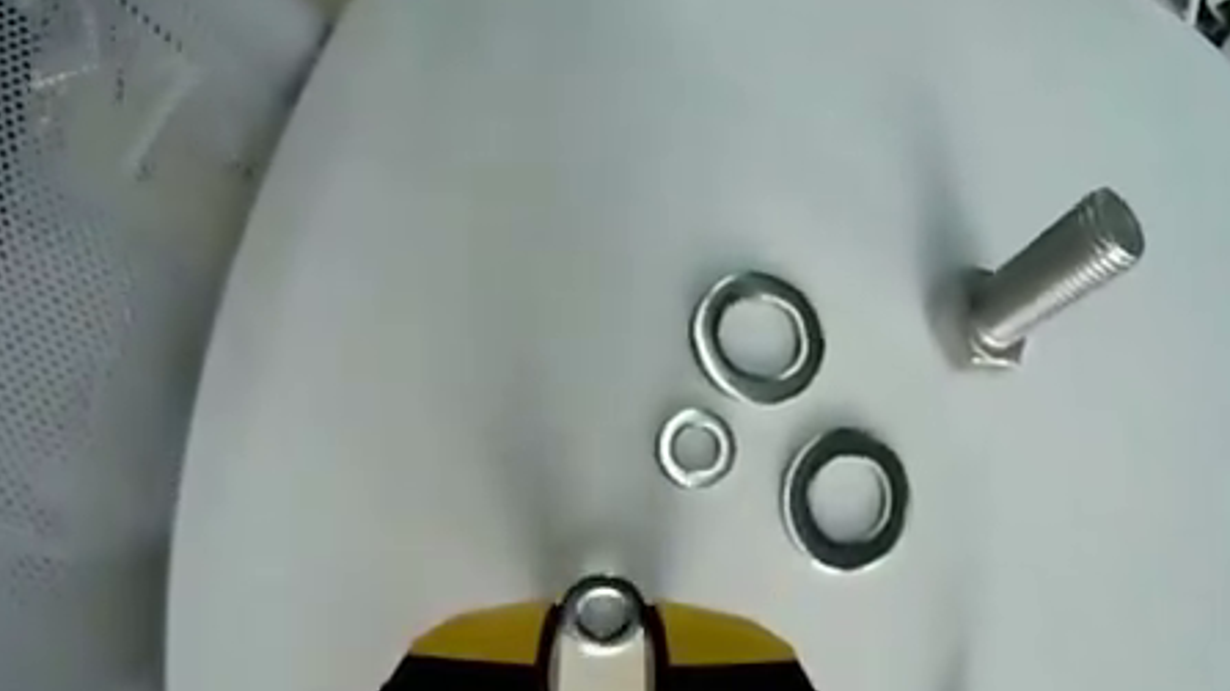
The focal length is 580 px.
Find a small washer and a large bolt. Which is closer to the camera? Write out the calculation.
Small washer: at (694, 477), depth: about 13.4 cm
Large bolt: at (1066, 271), depth: about 9.7 cm
Compare the depths: 9.7 < 13.4
Closer: large bolt
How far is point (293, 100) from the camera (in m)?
0.184
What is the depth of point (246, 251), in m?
0.158
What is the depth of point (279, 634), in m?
0.121
